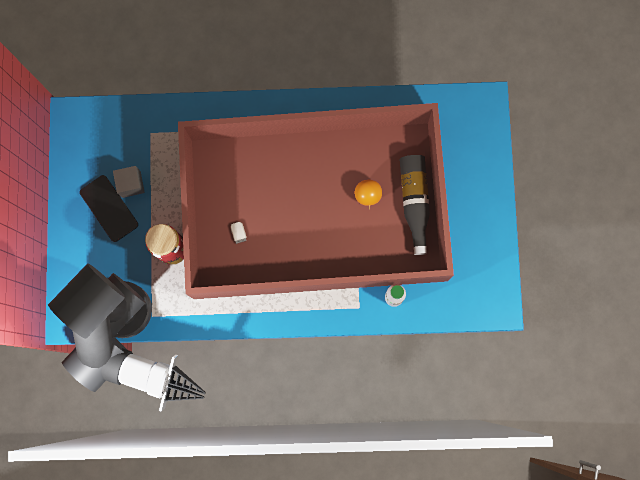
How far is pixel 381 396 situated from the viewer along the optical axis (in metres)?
2.981

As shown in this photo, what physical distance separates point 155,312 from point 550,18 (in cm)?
185.0

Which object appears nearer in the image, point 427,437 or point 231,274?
point 427,437

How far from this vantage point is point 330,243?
84.72 inches

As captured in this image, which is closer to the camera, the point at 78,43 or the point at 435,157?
the point at 435,157

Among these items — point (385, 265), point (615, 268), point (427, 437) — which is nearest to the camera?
point (427, 437)

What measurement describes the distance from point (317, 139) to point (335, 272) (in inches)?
12.90

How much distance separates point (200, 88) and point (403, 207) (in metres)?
1.263

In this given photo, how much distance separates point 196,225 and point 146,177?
0.566ft

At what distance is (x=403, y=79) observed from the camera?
3.156 m

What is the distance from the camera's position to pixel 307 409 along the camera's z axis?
2979 mm

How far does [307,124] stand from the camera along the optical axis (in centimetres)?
213.4

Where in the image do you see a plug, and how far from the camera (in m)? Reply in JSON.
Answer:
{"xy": [238, 232], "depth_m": 2.152}

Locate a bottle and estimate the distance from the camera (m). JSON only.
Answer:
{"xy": [395, 295], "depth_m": 2.010}

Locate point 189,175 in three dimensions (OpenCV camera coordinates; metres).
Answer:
(-0.306, -0.151, 2.121)

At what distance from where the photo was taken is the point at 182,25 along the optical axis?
10.519ft

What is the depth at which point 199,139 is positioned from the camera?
7.204 ft

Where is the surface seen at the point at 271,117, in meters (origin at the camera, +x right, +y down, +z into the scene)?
(-0.112, -0.282, 2.084)

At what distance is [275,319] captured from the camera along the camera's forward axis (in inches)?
83.81
